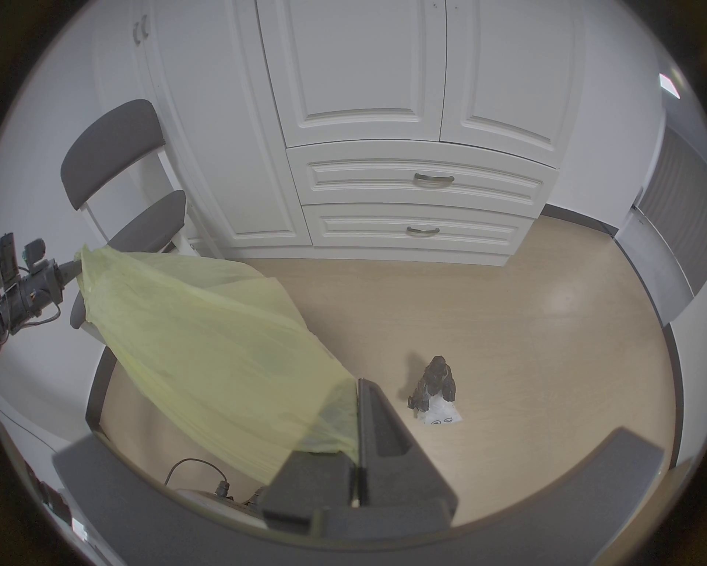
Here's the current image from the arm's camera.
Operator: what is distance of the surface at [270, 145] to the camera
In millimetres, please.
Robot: 428
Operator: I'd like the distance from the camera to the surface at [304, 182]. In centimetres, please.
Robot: 51.4
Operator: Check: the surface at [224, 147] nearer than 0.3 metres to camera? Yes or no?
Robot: No
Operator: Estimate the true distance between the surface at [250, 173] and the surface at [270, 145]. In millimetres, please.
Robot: 118
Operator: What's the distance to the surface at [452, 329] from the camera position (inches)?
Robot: 21.9
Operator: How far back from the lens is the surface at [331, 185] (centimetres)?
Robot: 51.6
